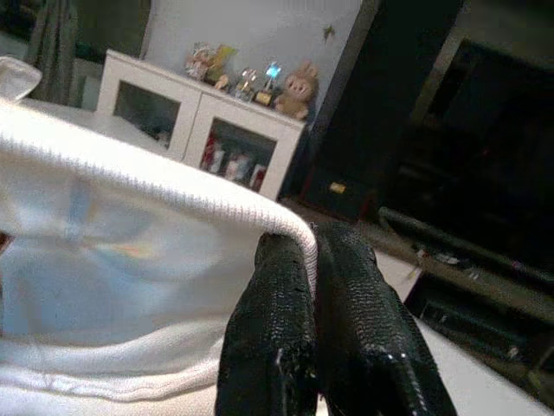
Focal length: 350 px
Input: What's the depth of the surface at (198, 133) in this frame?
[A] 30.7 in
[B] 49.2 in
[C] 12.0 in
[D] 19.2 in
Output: [B] 49.2 in
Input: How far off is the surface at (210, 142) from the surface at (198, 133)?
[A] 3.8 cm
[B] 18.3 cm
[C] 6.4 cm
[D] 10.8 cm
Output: [C] 6.4 cm
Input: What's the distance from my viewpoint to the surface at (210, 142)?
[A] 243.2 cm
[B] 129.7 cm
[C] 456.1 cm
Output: [B] 129.7 cm
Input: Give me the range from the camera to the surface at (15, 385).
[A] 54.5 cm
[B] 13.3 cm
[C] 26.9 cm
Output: [B] 13.3 cm
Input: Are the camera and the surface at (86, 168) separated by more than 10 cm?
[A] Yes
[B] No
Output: [B] No
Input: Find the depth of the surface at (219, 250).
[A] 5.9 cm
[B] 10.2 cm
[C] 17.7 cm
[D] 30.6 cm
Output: [B] 10.2 cm
